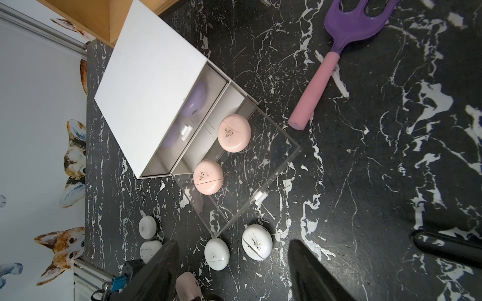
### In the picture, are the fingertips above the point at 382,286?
Yes.

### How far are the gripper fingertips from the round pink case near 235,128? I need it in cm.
The fingertips are 15.4 centimetres from the round pink case near 235,128.

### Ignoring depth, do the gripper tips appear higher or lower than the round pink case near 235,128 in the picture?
The gripper tips are lower in the picture.

